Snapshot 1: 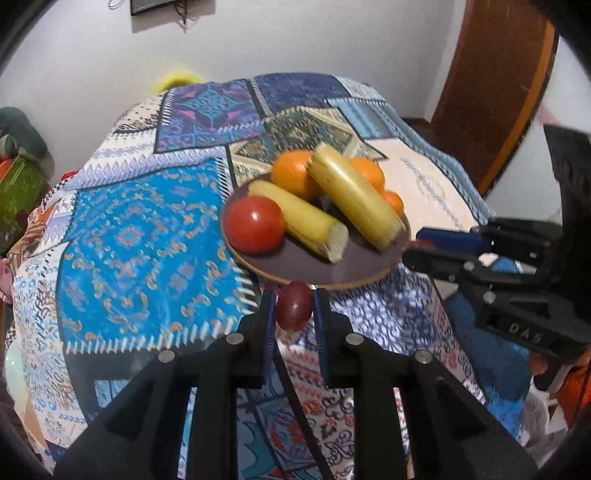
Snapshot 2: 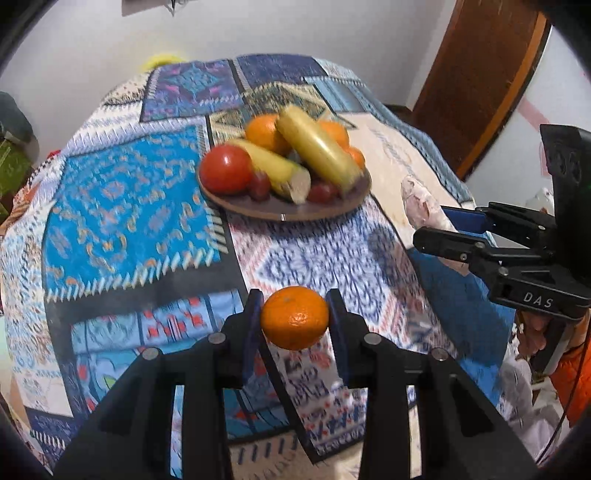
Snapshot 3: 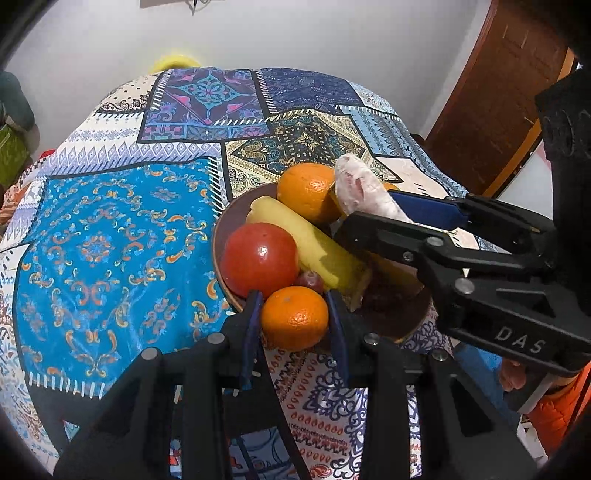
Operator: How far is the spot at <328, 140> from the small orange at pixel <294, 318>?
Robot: about 302 mm
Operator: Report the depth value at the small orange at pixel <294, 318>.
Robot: about 98 mm
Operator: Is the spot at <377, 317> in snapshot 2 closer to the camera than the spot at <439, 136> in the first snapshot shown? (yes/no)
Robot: yes
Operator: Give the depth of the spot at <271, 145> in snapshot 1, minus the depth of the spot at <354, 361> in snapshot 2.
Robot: 271 mm
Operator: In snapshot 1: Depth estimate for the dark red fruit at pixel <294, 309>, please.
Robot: about 117 mm
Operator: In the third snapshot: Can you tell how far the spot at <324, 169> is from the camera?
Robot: about 197 mm
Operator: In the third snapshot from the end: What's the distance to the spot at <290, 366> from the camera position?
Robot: about 155 mm
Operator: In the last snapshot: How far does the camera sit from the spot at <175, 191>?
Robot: about 209 mm
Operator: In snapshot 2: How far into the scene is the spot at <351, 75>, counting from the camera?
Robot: about 476 mm
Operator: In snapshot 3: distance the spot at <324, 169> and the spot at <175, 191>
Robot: about 152 mm
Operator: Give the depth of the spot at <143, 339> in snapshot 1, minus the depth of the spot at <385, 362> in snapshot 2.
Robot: 87 mm
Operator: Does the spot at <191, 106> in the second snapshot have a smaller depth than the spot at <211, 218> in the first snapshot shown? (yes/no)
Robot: no
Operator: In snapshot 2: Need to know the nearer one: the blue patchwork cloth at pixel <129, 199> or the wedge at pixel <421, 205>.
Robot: the wedge
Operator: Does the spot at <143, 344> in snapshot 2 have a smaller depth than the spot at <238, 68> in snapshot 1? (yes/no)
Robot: yes
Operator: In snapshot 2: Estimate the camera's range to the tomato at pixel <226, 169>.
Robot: about 185 mm
